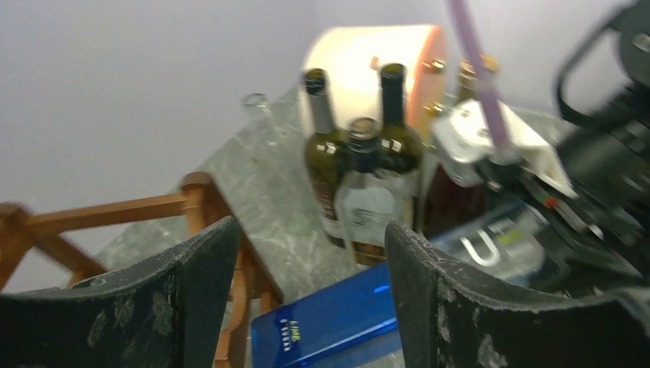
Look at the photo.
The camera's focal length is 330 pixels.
Would nudging the bottle near (372, 217) a little to the left in the camera's view make the gap between the bottle near (372, 217) and the gripper smaller or larger?
smaller
As the wrist camera sees it, which direction, right or left, brings the gripper toward contact with the bottle near (372, 217)?
right
